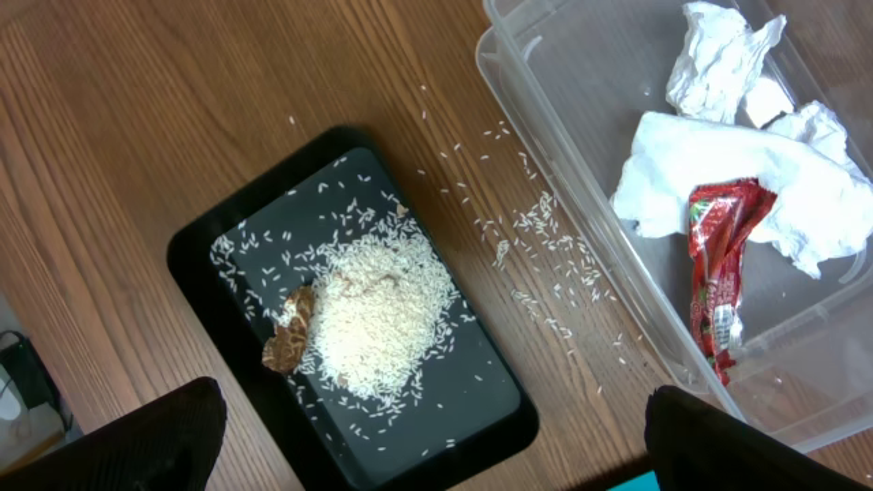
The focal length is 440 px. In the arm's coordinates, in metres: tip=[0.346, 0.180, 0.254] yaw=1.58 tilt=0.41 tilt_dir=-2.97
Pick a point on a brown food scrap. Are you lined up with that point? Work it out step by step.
Brown food scrap: pixel (287, 345)
Spot straight below the gripper: (459, 272)
Error right in the picture ≈ -0.134 m
Error up in the picture ≈ -0.059 m
Picture right, in the arm's axes = (cos(yaw), sin(yaw)) = (cos(1.58), sin(1.58)) = (-0.009, 1.000)
Picture up, in the arm's axes = (-sin(yaw), cos(yaw)) = (-1.000, -0.009)
Move = error right · picture right + error up · picture up = -0.134 · (-0.009, 1.000) + (-0.059) · (-1.000, -0.009) = (0.060, -0.133) m
New position = tip + move = (0.346, 0.180) + (0.060, -0.133) = (0.406, 0.047) m
Distance to move = √(0.060² + (-0.133)²) = 0.146 m
Lined up (within 0.02 m)? 0.146 ≥ 0.02, so no
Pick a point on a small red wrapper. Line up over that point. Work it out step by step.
Small red wrapper: pixel (729, 206)
Spot straight below the gripper: (459, 272)
Error right in the picture ≈ 0.181 m
Error up in the picture ≈ 0.052 m
Picture right, in the arm's axes = (cos(yaw), sin(yaw)) = (cos(1.58), sin(1.58)) = (-0.009, 1.000)
Picture up, in the arm's axes = (-sin(yaw), cos(yaw)) = (-1.000, -0.009)
Move = error right · picture right + error up · picture up = 0.181 · (-0.009, 1.000) + 0.052 · (-1.000, -0.009) = (-0.054, 0.181) m
New position = tip + move = (0.346, 0.180) + (-0.054, 0.181) = (0.292, 0.361) m
Distance to move = √((-0.054)² + 0.181²) = 0.189 m
Lined up before the move (within 0.02 m)? 0.189 ≥ 0.02, so no
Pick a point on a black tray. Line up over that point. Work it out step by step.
Black tray: pixel (483, 416)
Spot straight below the gripper: (459, 272)
Error right in the picture ≈ 0.021 m
Error up in the picture ≈ -0.118 m
Picture right, in the arm's axes = (cos(yaw), sin(yaw)) = (cos(1.58), sin(1.58)) = (-0.009, 1.000)
Picture up, in the arm's axes = (-sin(yaw), cos(yaw)) = (-1.000, -0.009)
Move = error right · picture right + error up · picture up = 0.021 · (-0.009, 1.000) + (-0.118) · (-1.000, -0.009) = (0.118, 0.022) m
New position = tip + move = (0.346, 0.180) + (0.118, 0.022) = (0.464, 0.202) m
Distance to move = √(0.118² + 0.022²) = 0.120 m
Lined up before the move (within 0.02 m)? 0.120 ≥ 0.02, so no
